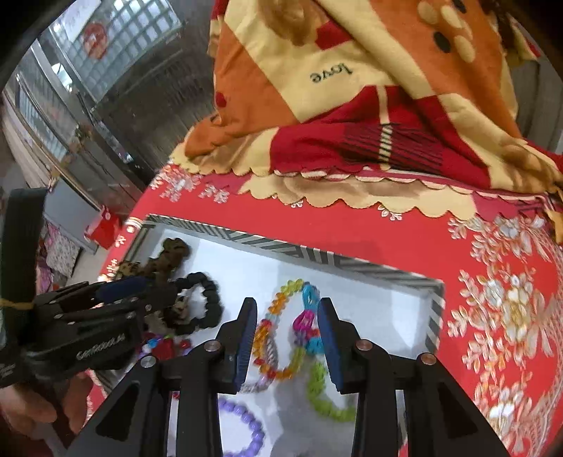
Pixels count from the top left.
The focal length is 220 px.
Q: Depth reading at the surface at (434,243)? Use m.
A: 0.164 m
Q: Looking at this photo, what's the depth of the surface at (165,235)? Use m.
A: 0.263 m
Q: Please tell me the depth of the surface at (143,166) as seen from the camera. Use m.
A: 0.906 m
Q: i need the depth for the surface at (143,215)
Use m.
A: 0.311 m
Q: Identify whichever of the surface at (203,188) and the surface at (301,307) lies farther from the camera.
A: the surface at (203,188)
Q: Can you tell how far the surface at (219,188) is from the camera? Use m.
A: 0.282 m
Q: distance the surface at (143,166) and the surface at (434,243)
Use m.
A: 1.223 m
